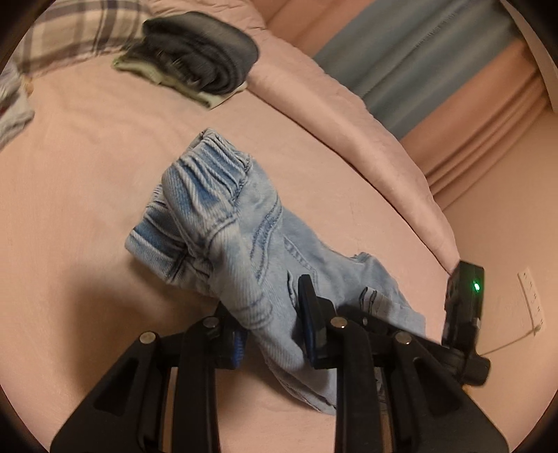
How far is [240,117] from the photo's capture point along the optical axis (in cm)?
33.4

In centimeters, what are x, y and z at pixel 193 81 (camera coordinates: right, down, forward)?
(-13.6, -23.2, 26.4)

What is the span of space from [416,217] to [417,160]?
0.92 meters

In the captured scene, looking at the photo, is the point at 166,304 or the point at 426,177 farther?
the point at 426,177

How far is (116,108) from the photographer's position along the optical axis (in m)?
0.18

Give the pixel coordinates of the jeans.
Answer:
(244, 244)

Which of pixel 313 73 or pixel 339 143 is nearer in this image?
pixel 339 143

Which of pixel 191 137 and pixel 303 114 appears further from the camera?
pixel 303 114

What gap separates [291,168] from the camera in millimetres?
334

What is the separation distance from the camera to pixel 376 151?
53.1cm

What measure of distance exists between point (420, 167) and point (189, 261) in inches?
64.05

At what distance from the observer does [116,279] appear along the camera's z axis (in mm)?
111

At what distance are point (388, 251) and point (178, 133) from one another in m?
0.43

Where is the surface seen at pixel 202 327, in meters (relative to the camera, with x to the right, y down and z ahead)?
(-0.029, 0.039, 0.073)

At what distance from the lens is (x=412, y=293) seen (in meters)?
0.39

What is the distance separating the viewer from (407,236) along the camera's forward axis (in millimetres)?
560

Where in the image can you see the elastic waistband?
(206, 174)

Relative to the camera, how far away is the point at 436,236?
2.123ft

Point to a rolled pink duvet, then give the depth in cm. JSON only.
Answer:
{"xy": [349, 132], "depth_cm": 49.2}

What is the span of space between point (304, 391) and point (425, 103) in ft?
4.99
